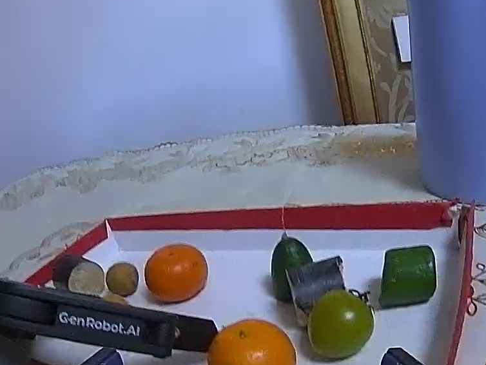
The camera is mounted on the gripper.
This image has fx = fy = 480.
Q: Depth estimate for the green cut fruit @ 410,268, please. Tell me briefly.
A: Depth: 26.4cm.
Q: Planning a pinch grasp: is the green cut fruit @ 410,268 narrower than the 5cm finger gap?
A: Yes
